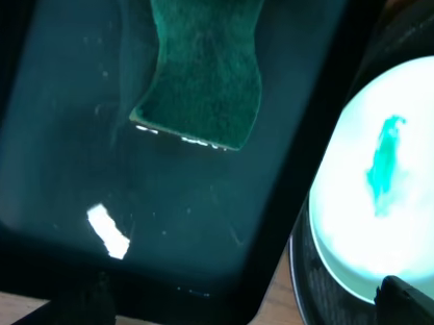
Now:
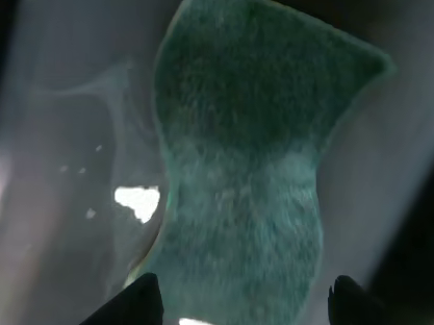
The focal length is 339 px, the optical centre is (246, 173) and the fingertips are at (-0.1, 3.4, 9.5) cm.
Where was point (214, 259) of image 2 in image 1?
[192, 82]
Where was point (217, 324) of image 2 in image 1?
[195, 133]
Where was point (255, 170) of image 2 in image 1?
[215, 19]
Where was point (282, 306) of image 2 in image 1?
[238, 123]
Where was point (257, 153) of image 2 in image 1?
[216, 7]
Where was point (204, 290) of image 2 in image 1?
[185, 106]
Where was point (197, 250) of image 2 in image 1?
[180, 78]
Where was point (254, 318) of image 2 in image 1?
[220, 129]
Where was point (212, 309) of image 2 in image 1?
[191, 121]
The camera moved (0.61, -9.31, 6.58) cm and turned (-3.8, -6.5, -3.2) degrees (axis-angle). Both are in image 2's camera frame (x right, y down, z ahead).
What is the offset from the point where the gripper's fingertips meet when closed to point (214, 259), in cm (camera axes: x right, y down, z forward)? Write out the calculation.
In image 1: (192, 82)
Lens distortion: small
With the camera's turn undone = (192, 82) rotated by (3.8, 6.5, 3.2) degrees = (236, 57)
Parallax in y = 57 - 259 = -202 px
Pixels from centre = 57 - 173 = -116 px
Depth = (focal length × move down - pixels from centre × move ahead) / parallax = (339 × (-9.31) - (-116) × 6.58) / (-202) = (-3156.09 - (-763.28)) / (-202) = -2392.81 / (-202) = 11.8 cm
Right of the camera = (x - centre x) × depth / focal length = (214 - 246) × 11.8 / 339 = -1.1 cm
Down from the camera = (y - centre y) × depth / focal length = (259 - 173) × 11.8 / 339 = 3.0 cm
From the fingertips = (right, down, depth) - fingertips = (-1.1, 3.0, 11.8) - (-0.1, 3.4, 9.5) = (-1.0, -0.4, 2.3) cm
Would closing now pinch that exact spot? no
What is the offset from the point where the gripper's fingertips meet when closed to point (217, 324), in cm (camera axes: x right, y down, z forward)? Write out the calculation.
In image 1: (195, 133)
Lens distortion: small
With the camera's turn undone = (195, 133) rotated by (3.8, 6.5, 3.2) degrees = (236, 109)
Parallax in y = 109 - 324 = -215 px
Pixels from centre = 109 - 173 = -64 px
Depth = (focal length × move down - pixels from centre × move ahead) / parallax = (339 × (-9.31) - (-64) × 6.58) / (-215) = (-3156.09 - (-421.12)) / (-215) = -2734.97 / (-215) = 12.7 cm
Right of the camera = (x - centre x) × depth / focal length = (217 - 246) × 12.7 / 339 = -1.1 cm
Down from the camera = (y - centre y) × depth / focal length = (324 - 173) × 12.7 / 339 = 5.7 cm
From the fingertips = (right, down, depth) - fingertips = (-1.1, 5.7, 12.7) - (-0.1, 3.4, 9.5) = (-1.0, 2.3, 3.2) cm
Would closing now pinch that exact spot? no
